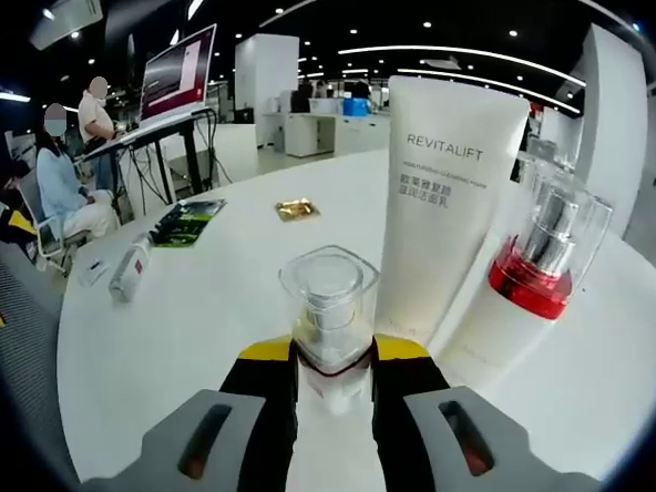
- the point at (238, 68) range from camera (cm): 358.5
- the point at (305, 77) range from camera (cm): 454.3
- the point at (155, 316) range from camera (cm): 19.2
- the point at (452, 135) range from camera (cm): 7.3
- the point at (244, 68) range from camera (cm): 348.3
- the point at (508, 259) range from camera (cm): 6.8
